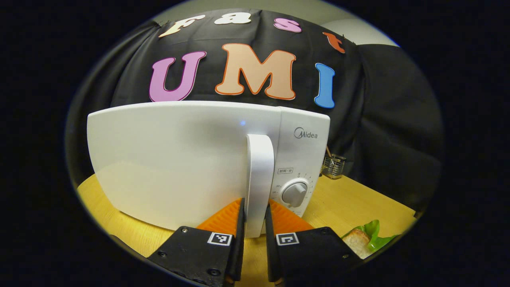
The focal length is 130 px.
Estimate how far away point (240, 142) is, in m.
0.121
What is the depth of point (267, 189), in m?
0.106
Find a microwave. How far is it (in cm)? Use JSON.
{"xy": [183, 159], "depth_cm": 11.5}
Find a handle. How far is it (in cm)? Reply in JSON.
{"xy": [259, 175], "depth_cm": 10.2}
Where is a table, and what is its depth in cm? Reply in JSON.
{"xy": [342, 203], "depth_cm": 27.6}
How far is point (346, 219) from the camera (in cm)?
20.3
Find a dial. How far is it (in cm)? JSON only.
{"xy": [295, 194], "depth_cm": 14.1}
